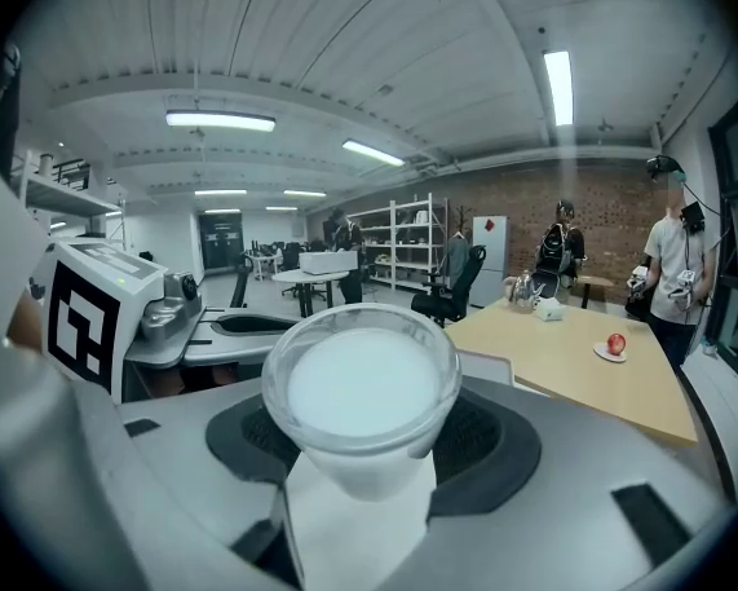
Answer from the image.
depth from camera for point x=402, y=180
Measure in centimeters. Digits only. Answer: 401.1
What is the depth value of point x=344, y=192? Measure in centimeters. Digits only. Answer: 536.3
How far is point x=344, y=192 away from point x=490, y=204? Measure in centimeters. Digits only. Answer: 410.2
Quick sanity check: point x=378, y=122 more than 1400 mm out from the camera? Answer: Yes
